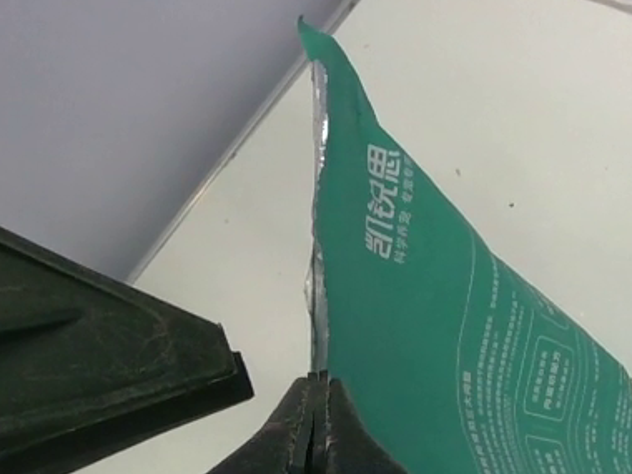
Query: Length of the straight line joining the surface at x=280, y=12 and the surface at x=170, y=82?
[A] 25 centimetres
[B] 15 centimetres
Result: B
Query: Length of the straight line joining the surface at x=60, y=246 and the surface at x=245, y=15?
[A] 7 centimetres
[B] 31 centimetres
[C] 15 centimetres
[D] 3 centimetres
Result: B
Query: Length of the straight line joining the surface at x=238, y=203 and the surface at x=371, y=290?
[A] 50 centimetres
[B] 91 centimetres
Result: A
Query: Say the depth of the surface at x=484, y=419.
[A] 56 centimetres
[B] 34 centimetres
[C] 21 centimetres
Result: C
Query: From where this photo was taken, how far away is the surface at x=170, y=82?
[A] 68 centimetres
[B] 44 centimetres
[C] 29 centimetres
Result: A
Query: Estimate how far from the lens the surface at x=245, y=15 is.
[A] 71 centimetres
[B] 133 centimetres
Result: A
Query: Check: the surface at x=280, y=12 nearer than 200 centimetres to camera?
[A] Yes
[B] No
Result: A
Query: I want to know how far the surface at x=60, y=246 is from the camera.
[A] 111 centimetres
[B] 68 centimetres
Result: B
